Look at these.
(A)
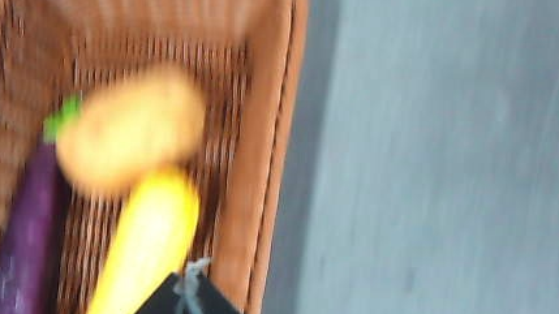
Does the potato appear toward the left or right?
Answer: left
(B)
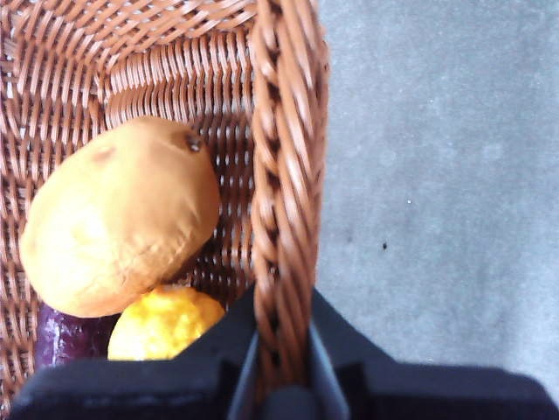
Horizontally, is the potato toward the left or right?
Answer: left
